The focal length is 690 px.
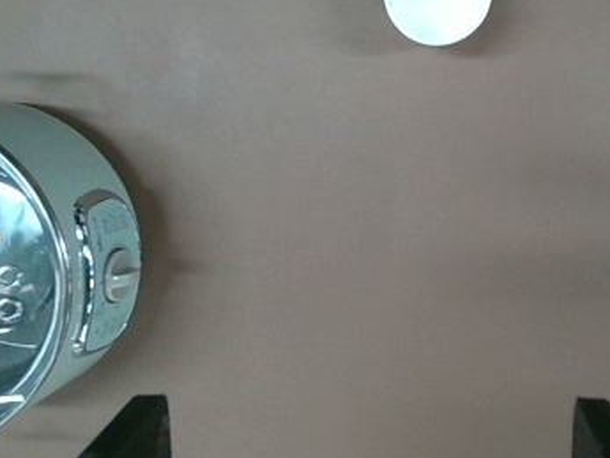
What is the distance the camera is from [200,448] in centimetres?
64.8

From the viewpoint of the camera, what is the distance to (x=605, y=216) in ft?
1.820

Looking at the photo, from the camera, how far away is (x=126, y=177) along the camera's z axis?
2.037 ft

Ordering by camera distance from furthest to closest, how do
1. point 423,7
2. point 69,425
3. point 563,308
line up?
point 69,425
point 563,308
point 423,7

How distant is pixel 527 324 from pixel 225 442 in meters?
0.288

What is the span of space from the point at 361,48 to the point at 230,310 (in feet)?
0.832

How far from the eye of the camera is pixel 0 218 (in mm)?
580

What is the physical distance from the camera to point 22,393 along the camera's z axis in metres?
0.533

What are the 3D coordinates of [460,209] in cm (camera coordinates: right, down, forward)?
(13.3, -1.6, 57.5)

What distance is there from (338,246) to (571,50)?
25.9 cm

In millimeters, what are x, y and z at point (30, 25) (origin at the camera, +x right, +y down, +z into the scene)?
(-231, -175, 613)

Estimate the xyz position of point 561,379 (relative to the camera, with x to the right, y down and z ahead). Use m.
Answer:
(0.224, 0.132, 0.583)

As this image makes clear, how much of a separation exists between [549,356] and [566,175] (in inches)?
6.24

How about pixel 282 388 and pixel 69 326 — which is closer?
pixel 69 326

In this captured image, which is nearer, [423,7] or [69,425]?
[423,7]

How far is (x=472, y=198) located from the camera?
1.877 feet

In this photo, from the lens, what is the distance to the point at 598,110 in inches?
21.34

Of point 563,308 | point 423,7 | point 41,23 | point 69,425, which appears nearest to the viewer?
point 423,7

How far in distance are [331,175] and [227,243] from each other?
0.108m

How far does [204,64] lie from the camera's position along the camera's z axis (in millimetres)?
594

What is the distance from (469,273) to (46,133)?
0.356m

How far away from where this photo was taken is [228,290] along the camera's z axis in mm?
621
